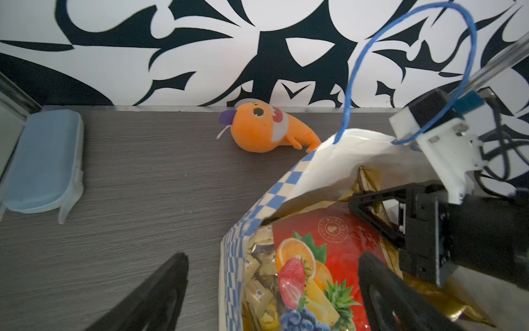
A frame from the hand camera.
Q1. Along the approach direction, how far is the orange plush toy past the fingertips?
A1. 0.286 meters.

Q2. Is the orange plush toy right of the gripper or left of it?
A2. Should be left.

